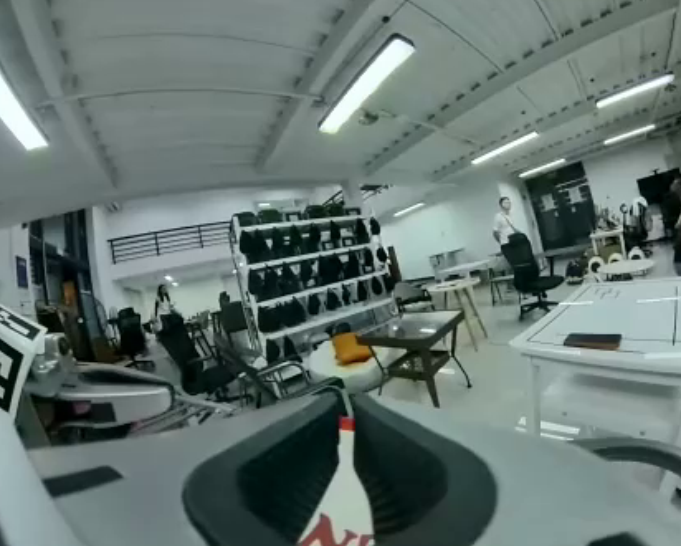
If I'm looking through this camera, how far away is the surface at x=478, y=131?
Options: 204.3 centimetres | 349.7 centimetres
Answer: 349.7 centimetres
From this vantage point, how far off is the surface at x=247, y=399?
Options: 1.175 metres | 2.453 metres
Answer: 2.453 metres
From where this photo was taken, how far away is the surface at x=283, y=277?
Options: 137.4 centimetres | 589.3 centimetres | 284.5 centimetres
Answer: 284.5 centimetres
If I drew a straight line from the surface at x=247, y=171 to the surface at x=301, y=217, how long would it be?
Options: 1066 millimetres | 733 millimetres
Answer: 1066 millimetres
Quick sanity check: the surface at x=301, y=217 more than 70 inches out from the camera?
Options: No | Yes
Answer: Yes
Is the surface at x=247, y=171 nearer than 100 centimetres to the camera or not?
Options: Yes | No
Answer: No
